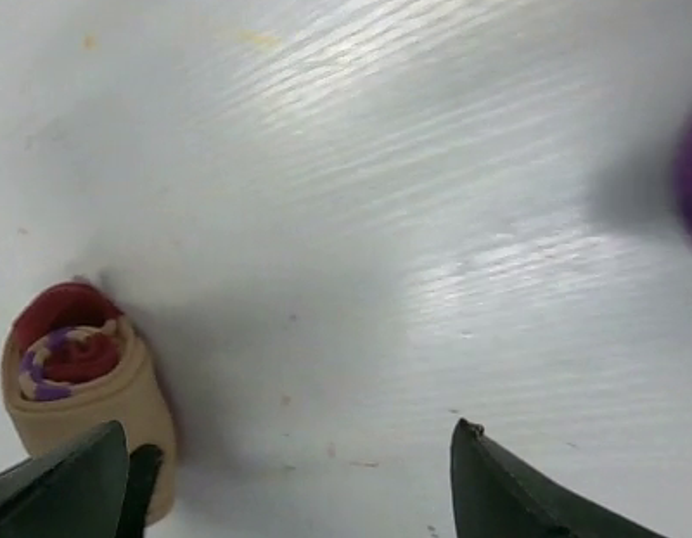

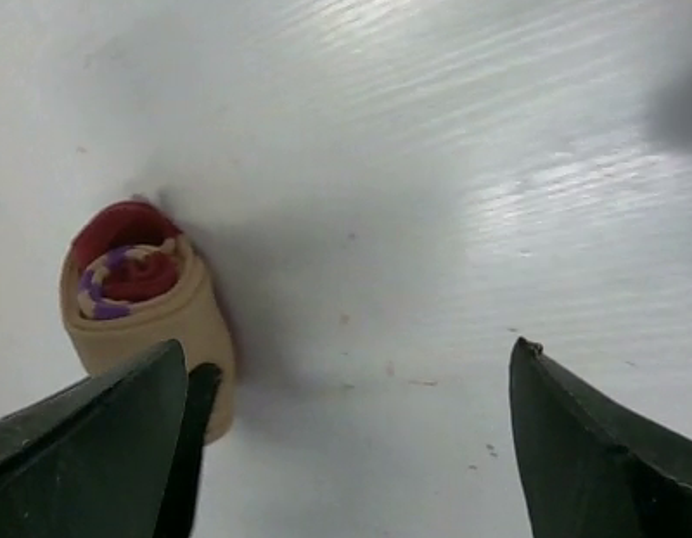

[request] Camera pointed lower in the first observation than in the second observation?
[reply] no
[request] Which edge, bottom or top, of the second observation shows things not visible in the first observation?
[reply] bottom
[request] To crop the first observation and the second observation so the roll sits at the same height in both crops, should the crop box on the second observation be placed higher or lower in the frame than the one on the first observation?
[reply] higher
